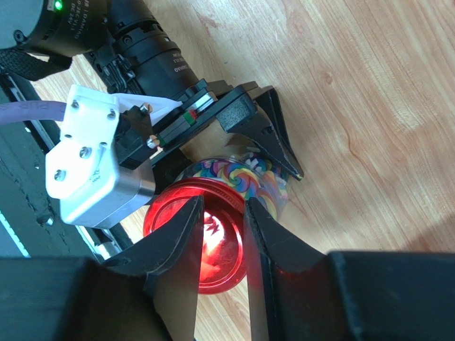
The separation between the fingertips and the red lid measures three centimetres.
